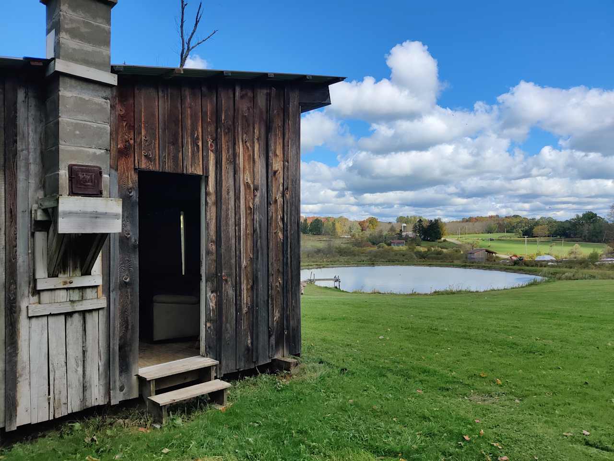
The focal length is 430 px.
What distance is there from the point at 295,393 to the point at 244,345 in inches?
31.7

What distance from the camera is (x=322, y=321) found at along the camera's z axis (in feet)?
31.5

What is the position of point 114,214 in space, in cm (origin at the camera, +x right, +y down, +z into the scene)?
(-152, -13, 342)

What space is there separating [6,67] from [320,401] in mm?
4096

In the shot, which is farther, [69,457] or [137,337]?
[137,337]

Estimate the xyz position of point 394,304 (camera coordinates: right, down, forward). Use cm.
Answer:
(260, 220, 1284)

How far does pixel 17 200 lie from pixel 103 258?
82 cm

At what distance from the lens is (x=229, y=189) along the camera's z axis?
193 inches

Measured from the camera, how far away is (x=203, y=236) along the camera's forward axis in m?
4.72

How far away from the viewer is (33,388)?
3477 mm

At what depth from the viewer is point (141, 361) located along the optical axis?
15.8ft

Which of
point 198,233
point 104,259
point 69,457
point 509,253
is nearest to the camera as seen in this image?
point 69,457

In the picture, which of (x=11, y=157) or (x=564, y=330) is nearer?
(x=11, y=157)

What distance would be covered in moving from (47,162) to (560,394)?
566cm

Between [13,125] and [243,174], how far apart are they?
2.27m

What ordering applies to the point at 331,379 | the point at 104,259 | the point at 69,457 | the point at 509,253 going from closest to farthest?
the point at 69,457, the point at 104,259, the point at 331,379, the point at 509,253

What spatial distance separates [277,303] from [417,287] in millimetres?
20063

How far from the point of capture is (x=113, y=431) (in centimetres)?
372

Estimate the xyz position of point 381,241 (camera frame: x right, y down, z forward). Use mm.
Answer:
(10144, 1468, 58875)

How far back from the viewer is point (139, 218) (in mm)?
8258

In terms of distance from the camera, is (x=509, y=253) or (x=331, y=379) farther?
(x=509, y=253)

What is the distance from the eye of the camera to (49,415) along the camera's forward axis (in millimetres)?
3561

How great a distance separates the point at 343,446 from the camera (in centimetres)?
354
